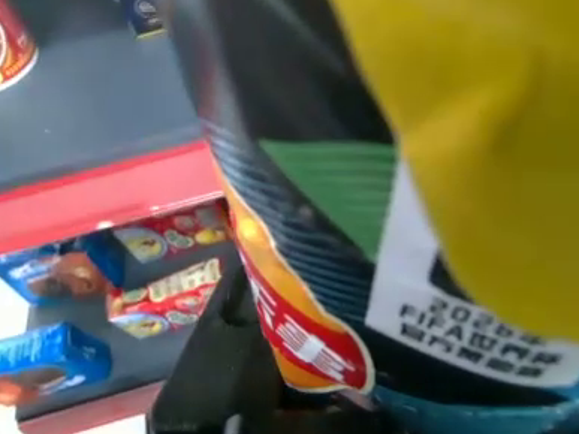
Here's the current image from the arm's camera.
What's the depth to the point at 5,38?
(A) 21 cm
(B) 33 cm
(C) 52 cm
B

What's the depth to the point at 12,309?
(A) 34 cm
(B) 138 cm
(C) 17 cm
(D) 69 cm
D

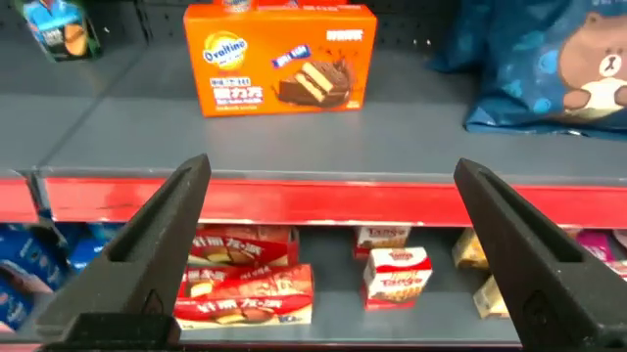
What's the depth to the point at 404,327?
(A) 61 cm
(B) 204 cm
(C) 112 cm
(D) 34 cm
A

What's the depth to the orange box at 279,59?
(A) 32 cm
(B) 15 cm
A

